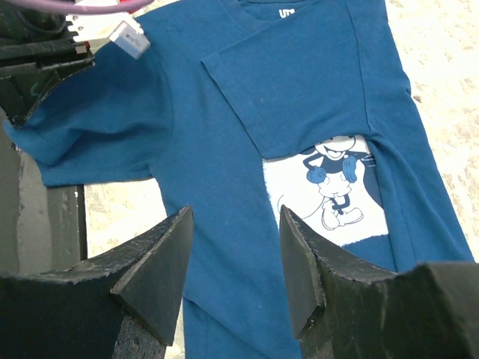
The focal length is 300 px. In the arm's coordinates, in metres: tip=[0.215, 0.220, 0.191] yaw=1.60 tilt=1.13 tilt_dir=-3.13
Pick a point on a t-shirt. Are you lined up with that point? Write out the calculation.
T-shirt: at (258, 106)
Going straight down, the gripper lands at: (237, 236)
Error right in the image ≈ 0.024 m
Error up in the image ≈ 0.154 m
Image right, in the arm's axes = (cos(yaw), sin(yaw)) = (cos(1.60), sin(1.60)) = (-0.029, 1.000)
Image up, in the arm's axes = (-sin(yaw), cos(yaw)) = (-1.000, -0.029)
Move = error right × image right + error up × image up = 0.024 × (-0.029, 1.000) + 0.154 × (-1.000, -0.029) = (-0.155, 0.020) m
New position = tip + move = (0.215, 0.220) + (-0.155, 0.020) = (0.060, 0.240) m
Length of the move = √((-0.155)² + 0.020²) = 0.156 m
Lined up (within 0.02 m)? 0.156 ≥ 0.02, so no
